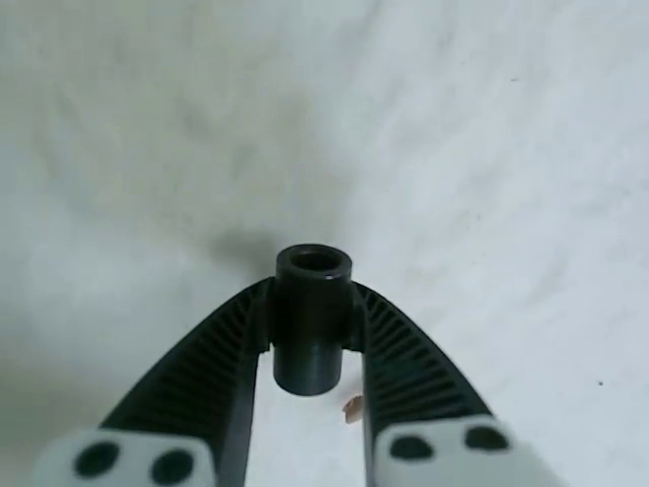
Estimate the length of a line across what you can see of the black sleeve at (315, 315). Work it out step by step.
Physical span: about 4.1 cm
Edges: (315, 245), (315, 395)
Span in pixels = 395 - 245 = 150 px
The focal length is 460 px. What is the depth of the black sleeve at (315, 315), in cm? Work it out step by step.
Distance = focal length * physical span / span in pixels = 460 * 4.1 / 150 = 12.6 cm
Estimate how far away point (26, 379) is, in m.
0.145
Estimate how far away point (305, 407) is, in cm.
15.7
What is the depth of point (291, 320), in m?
0.119
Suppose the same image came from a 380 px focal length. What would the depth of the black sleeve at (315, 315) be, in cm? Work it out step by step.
Distance = focal length * physical span / span in pixels = 380 * 4.1 / 150 = 10.4 cm
